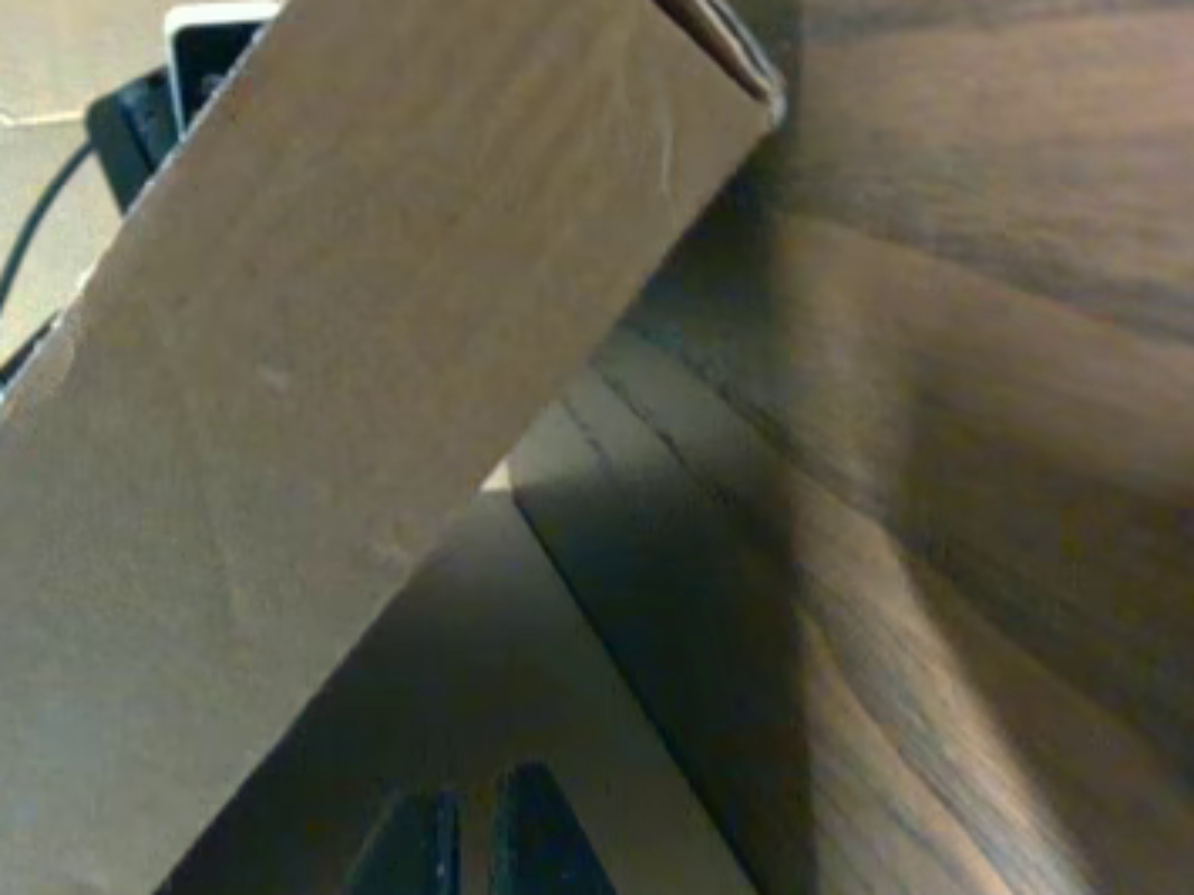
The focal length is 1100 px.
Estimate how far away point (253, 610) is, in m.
0.09
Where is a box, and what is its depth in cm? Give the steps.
Location: (492, 109)
Endpoints: (17, 387), (348, 651)
Span in the image = sqrt((348 - 17)^2 + (651 - 387)^2) = 423 px
True span: about 3.5 cm
Depth = focal length * true span / span in the image = 1100 * 3.5 / 423 = 9.1 cm
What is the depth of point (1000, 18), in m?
0.06
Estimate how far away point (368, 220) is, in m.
0.09
